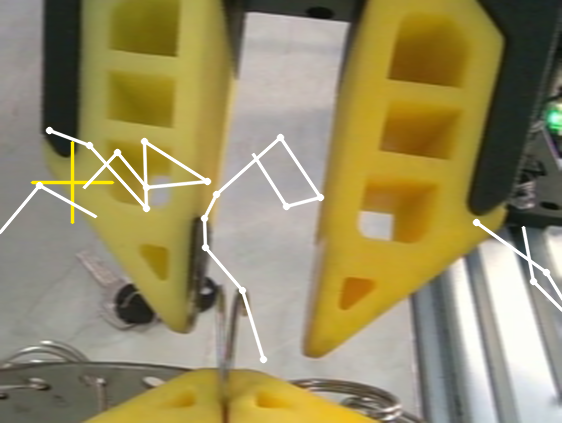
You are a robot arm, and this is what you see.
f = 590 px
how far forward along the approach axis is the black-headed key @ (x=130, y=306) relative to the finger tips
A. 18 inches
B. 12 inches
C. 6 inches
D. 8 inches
C. 6 inches
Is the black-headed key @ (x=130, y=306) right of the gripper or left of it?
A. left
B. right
A. left
